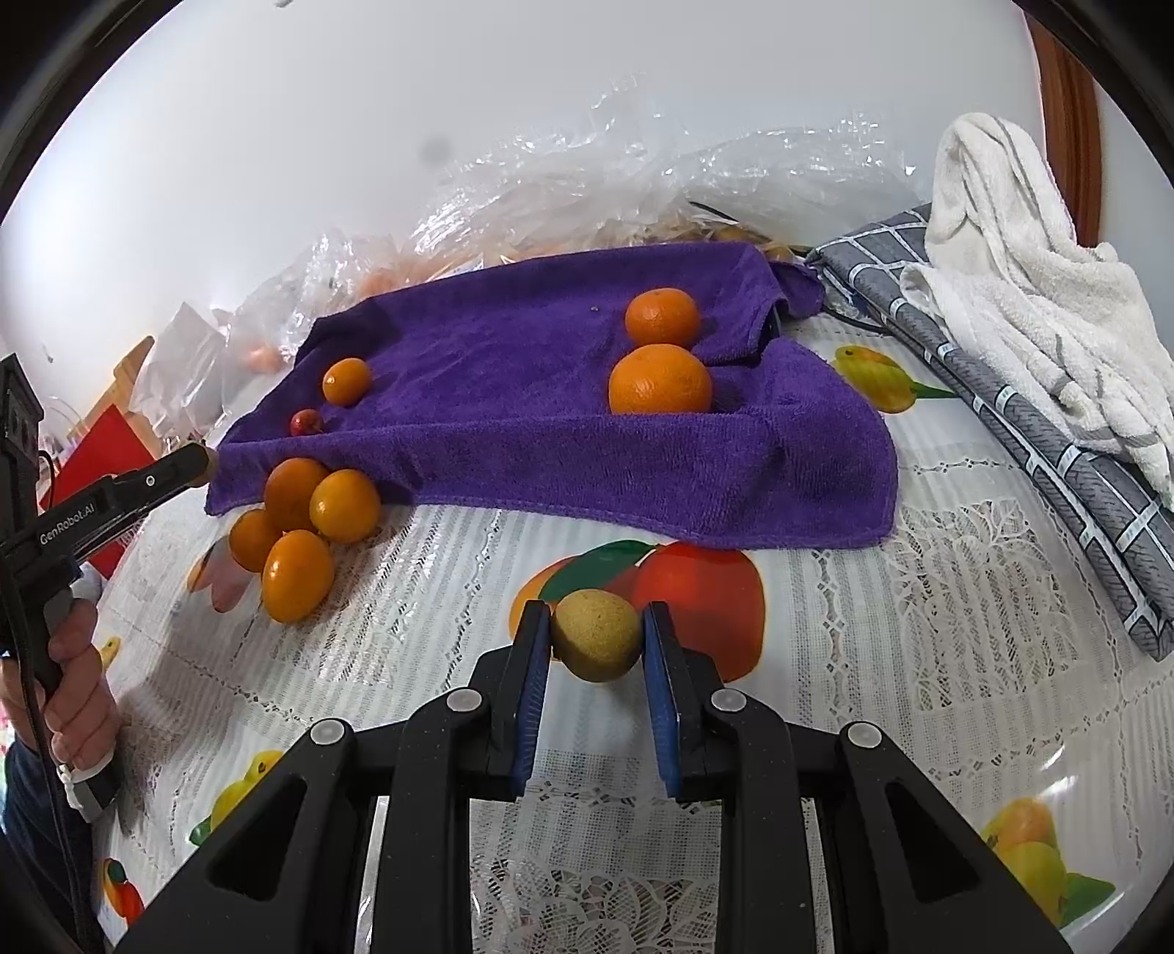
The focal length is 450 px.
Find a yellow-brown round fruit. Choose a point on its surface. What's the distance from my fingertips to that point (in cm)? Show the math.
Where the fingertips would meet: at (599, 624), depth ≈ 12.9 cm
Yellow-brown round fruit: at (596, 635), depth ≈ 10.7 cm
Forward = object depth - fingertip depth = 10.7 - 12.9 = -2.2 cm
Right of the fingertips ≈ -0.1 cm
Down from the fingertips ≈ -0.4 cm
Distance = √(forward² + right² + down²) = √((-2.2)² + (-0.1)² + (-0.4)²) = 2.2 cm
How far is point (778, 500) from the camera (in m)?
0.138
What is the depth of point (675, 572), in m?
0.146
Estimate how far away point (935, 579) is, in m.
0.119
